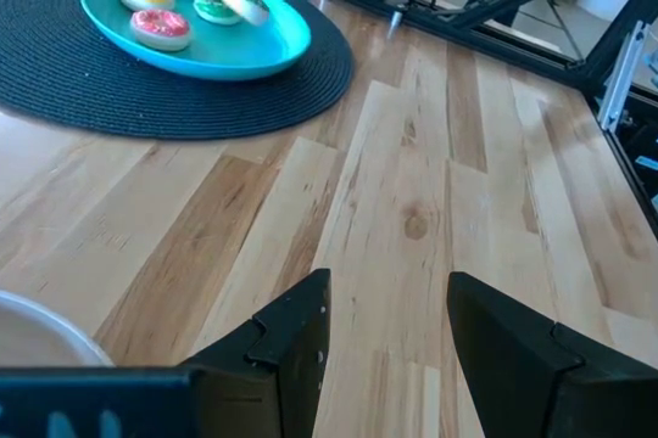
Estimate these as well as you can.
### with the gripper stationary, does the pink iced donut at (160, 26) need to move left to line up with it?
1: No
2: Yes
1

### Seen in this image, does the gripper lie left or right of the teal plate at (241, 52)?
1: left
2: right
2

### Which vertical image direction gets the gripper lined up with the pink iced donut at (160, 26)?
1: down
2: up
2

